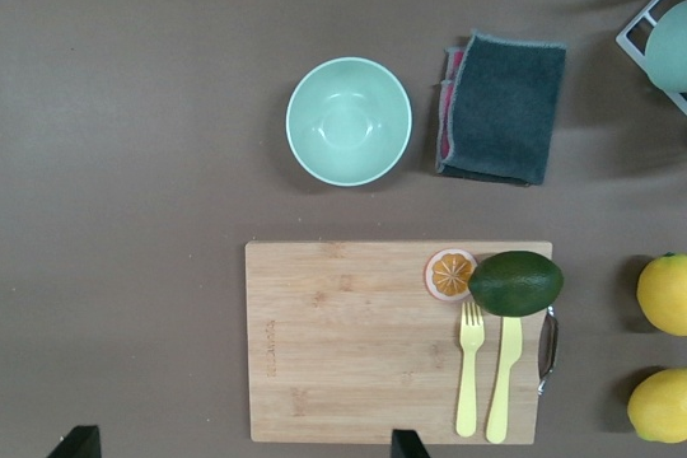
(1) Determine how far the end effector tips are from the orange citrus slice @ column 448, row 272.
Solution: 16.2 inches
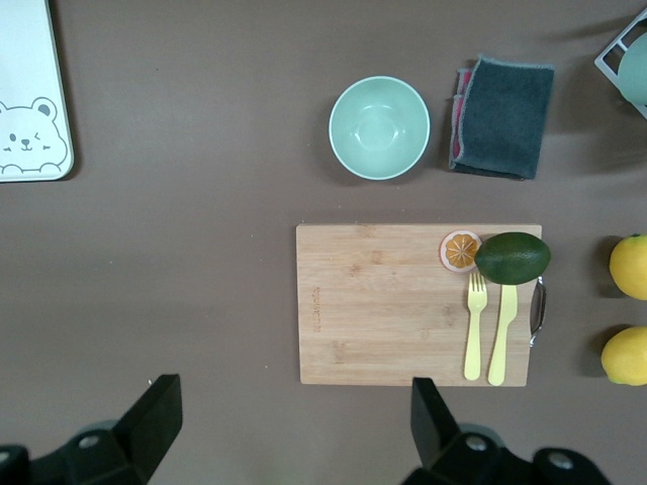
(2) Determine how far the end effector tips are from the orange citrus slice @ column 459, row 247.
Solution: 16.2 inches
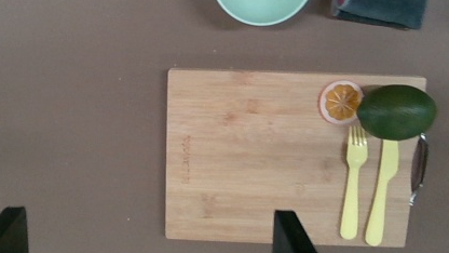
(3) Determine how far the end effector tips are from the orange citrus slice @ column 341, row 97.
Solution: 16.8 inches
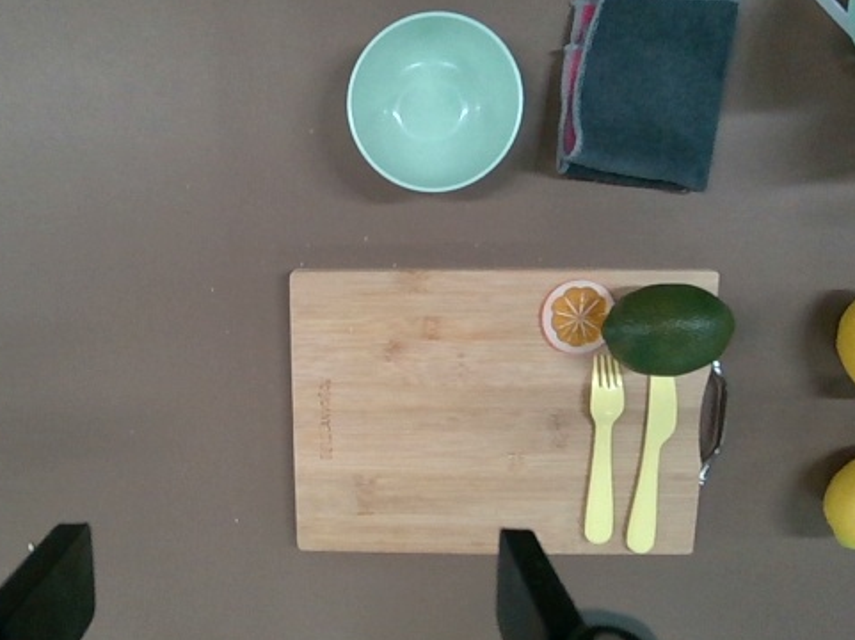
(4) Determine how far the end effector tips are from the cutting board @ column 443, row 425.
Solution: 15.8 inches
